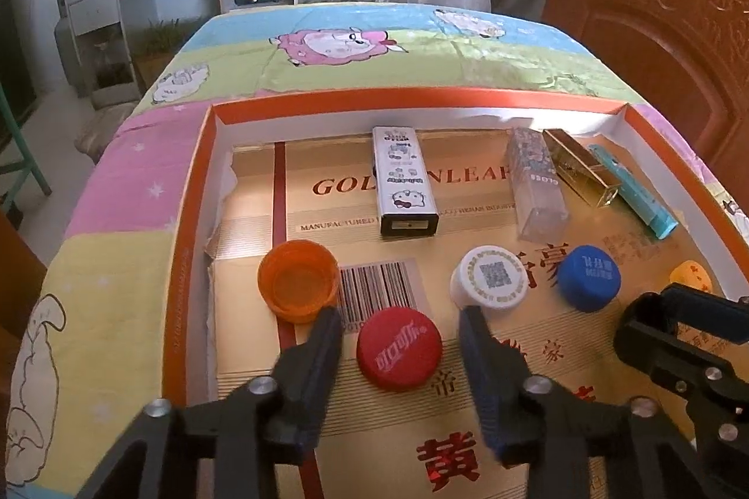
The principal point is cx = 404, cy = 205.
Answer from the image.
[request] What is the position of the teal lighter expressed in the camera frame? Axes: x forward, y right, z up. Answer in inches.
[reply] 7.6, 5.6, 0.7
